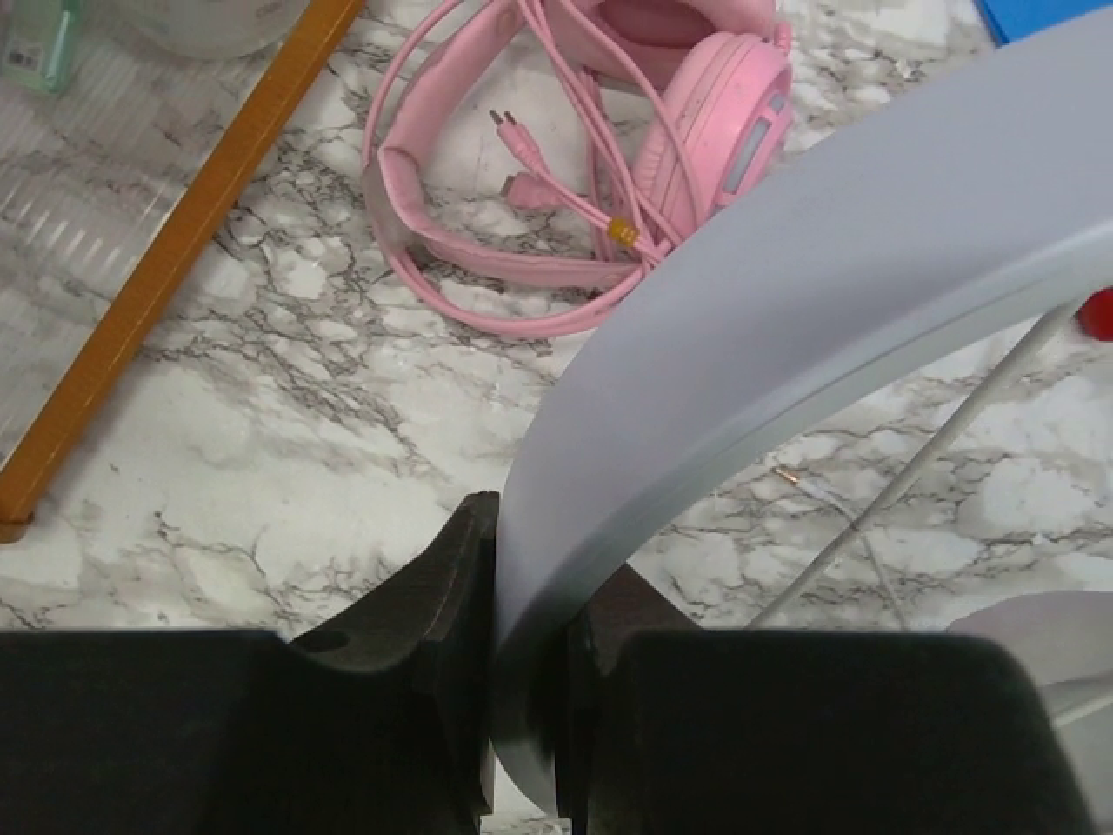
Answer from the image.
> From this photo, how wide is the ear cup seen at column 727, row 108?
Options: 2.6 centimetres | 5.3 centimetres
5.3 centimetres
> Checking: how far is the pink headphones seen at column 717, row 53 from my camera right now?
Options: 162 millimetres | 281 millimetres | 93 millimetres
281 millimetres
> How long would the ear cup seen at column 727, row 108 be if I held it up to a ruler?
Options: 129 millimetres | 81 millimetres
81 millimetres
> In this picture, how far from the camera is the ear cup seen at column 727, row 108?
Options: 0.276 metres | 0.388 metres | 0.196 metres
0.276 metres
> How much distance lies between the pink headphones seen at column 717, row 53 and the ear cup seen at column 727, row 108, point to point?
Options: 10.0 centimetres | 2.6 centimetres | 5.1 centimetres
2.6 centimetres
